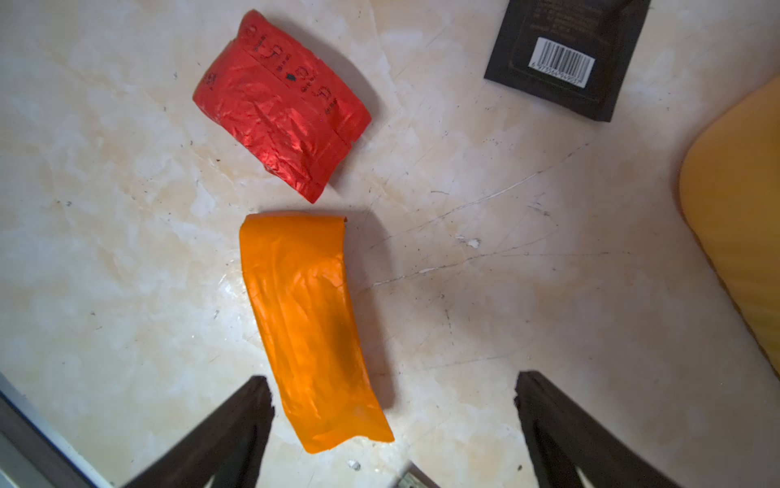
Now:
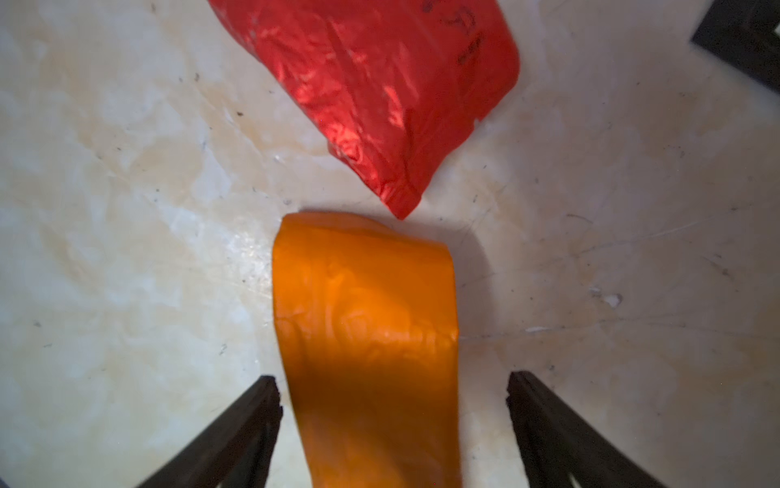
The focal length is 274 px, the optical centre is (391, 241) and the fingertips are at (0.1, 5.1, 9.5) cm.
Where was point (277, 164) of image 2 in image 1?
[243, 186]
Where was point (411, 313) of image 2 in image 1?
[316, 251]
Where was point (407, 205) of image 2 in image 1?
[314, 193]
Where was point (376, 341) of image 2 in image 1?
[301, 272]
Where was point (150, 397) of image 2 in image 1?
[168, 357]
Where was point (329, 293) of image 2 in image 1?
[273, 250]
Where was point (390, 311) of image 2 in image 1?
[306, 252]
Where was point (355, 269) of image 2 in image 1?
[286, 233]
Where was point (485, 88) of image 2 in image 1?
[349, 123]
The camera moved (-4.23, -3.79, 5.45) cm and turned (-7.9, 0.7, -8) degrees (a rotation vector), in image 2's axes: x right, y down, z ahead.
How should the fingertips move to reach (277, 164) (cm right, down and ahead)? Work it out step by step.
Match in image 1: (243, 186)
Lens distortion: small
Without the rotation = (243, 186) rotated by (7.9, -0.7, 8) degrees = (244, 123)
Disparity in y = 123 - 164 = -41 px
Pixels from centre = 123 - 241 = -118 px
Depth = (focal length * move down - pixels from centre * move ahead) / disparity = (274 * (-3.79) - (-118) * 5.45) / (-41) = (-1038.46 - (-643.1)) / (-41) = -395.36 / (-41) = 9.6 cm
Right of the camera ≈ -4.0 cm
Down from the camera ≈ -2.5 cm
From the fingertips = (right, down, depth) - fingertips = (-4.0, -2.5, 9.6) - (0.1, 5.1, 9.5) = (-4.1, -7.6, 0.1) cm
Between the fingers? no
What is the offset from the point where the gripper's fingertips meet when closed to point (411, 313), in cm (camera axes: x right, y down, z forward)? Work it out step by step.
Match in image 1: (316, 251)
Lens distortion: small
Without the rotation = (316, 251) rotated by (7.9, -0.7, 8) degrees = (314, 202)
Disparity in y = 202 - 313 = -111 px
Pixels from centre = 202 - 241 = -39 px
Depth = (focal length * move down - pixels from centre * move ahead) / disparity = (274 * (-3.79) - (-39) * 5.45) / (-111) = (-1038.46 - (-212.55)) / (-111) = -825.91 / (-111) = 7.4 cm
Right of the camera ≈ 0.5 cm
Down from the camera ≈ 1.8 cm
From the fingertips = (right, down, depth) - fingertips = (0.5, 1.8, 7.4) - (0.1, 5.1, 9.5) = (0.4, -3.3, -2.1) cm
Between the fingers? no
